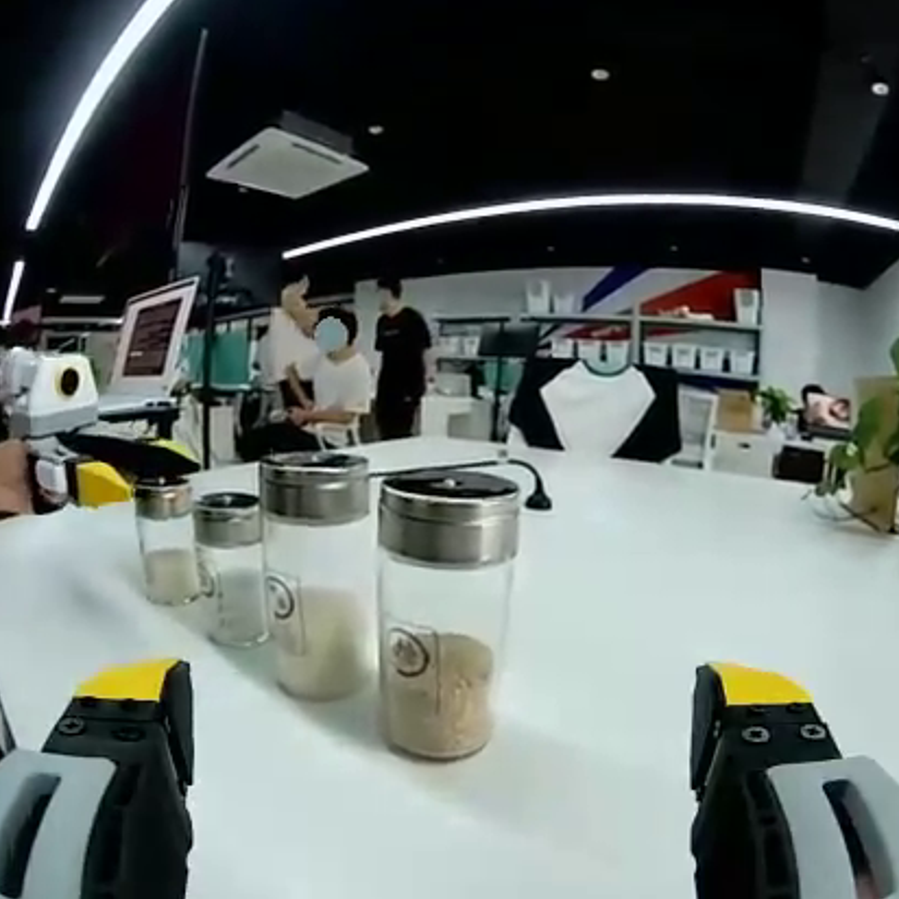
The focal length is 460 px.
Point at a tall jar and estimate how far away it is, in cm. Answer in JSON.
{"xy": [450, 526], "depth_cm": 15.2}
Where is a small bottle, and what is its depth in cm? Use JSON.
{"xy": [225, 516], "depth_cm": 23.3}
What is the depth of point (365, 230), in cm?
405.4
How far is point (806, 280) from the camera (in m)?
3.432
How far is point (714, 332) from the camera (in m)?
4.069
